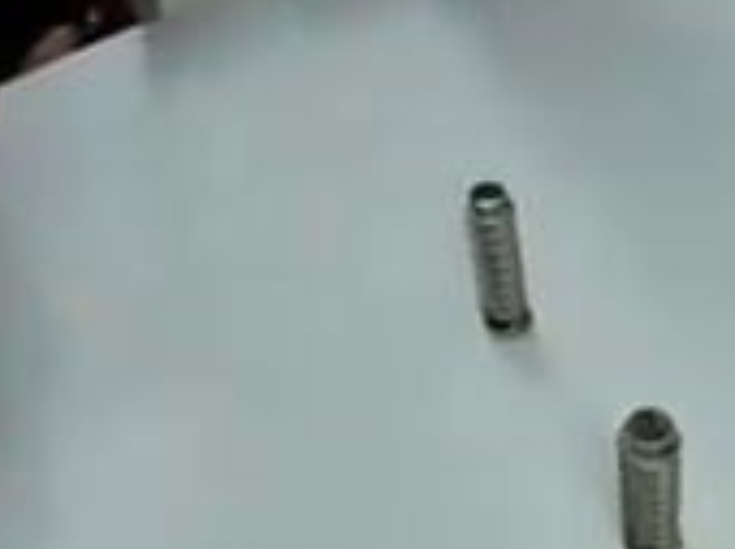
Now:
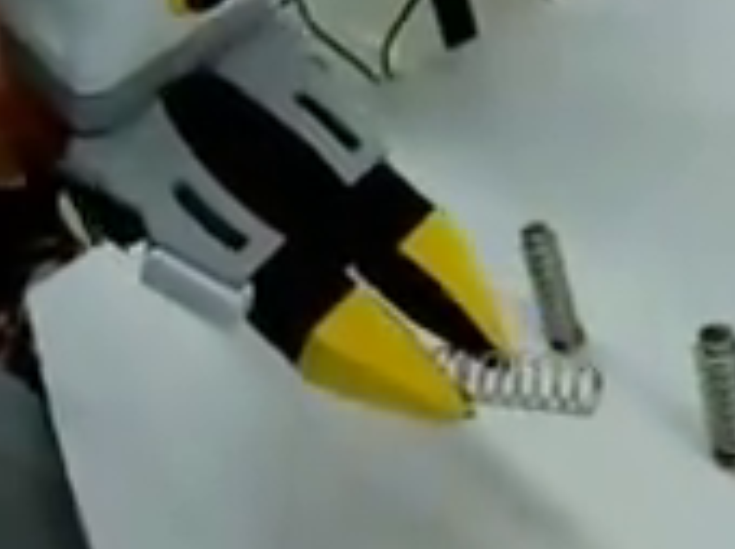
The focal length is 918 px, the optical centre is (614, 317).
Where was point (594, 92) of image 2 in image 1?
out of view
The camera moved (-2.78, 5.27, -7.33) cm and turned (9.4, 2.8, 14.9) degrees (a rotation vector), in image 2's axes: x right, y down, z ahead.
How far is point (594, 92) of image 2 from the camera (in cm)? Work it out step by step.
Match in image 1: out of view, so can't triangulate
Depth by eye ≈ 57.4 cm
